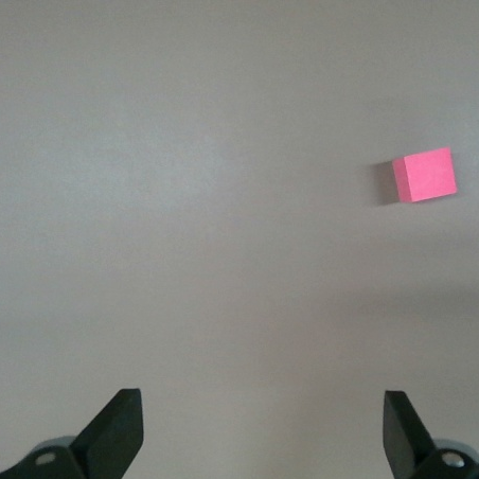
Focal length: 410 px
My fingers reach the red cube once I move 7in to the right, 5in up and 15in forward.
